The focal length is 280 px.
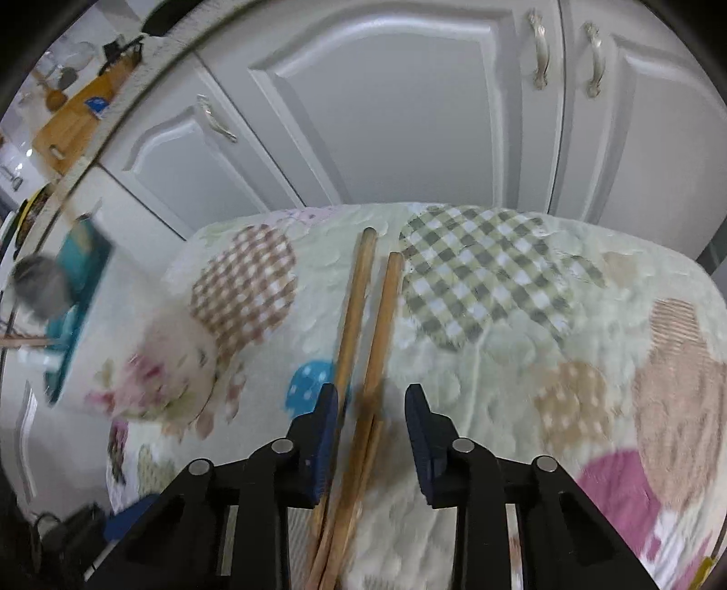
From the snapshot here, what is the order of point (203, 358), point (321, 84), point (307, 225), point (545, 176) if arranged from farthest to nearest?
1. point (545, 176)
2. point (321, 84)
3. point (307, 225)
4. point (203, 358)

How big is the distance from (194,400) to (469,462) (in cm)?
18.0

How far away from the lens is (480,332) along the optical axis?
136mm

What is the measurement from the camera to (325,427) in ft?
0.292

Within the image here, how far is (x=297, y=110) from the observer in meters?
0.296

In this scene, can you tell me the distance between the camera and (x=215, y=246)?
251mm

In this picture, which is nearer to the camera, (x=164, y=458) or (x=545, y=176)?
(x=164, y=458)

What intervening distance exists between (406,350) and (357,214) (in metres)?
0.111

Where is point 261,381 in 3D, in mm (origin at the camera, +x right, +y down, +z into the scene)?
(-67, 37, 168)

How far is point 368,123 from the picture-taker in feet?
1.011

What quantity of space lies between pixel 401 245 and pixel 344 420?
11.0cm

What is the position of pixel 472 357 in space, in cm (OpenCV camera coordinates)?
(5.3, 1.8, 13.3)

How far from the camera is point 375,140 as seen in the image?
0.334 metres

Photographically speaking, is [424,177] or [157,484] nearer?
[157,484]

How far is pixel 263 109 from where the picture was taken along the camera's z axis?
294mm

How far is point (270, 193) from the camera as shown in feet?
1.541

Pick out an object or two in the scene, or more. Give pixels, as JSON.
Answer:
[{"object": "wooden cutting board", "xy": [77, 122]}]

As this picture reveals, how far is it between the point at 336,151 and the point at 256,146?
13.6cm
